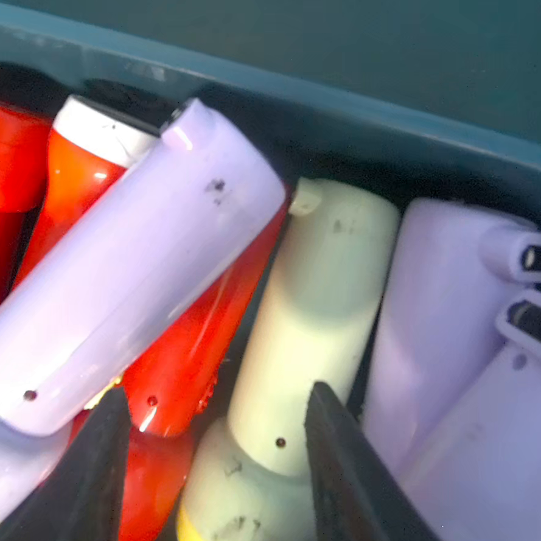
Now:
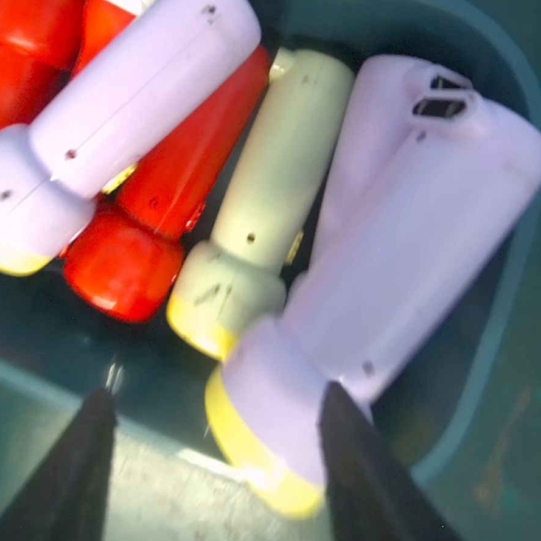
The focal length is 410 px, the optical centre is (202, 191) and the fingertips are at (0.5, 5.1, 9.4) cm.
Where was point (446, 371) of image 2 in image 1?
out of view
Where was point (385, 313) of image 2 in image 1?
out of view
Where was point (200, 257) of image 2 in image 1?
[215, 462]
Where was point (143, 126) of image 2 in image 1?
[129, 344]
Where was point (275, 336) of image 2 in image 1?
out of view
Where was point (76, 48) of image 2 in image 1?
[40, 192]
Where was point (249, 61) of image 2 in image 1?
[267, 225]
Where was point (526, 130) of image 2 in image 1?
out of view
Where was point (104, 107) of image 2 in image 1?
[76, 327]
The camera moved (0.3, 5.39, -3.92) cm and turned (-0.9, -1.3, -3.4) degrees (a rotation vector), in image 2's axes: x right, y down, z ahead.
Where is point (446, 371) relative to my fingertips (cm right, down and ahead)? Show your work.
Same point in image 1: out of view, so can't triangulate
Estimated depth: about 13.5 cm
Right of the camera: about 8.0 cm
Down from the camera: about 5.5 cm
Offset = (right, down, depth) - fingertips = (8.0, 5.5, 13.5) - (0.5, 5.1, 9.4) = (7.5, 0.4, 4.1) cm
If I closed now, would that point be between the fingertips? no
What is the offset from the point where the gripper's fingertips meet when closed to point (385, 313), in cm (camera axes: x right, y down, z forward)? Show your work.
Same point in image 1: out of view, so can't triangulate
Estimated depth: about 11.9 cm
Right of the camera: about 5.3 cm
Down from the camera: about 3.3 cm
Offset = (right, down, depth) - fingertips = (5.3, 3.3, 11.9) - (0.5, 5.1, 9.4) = (4.8, -1.8, 2.5) cm
If I closed now, would that point be between the fingertips? no
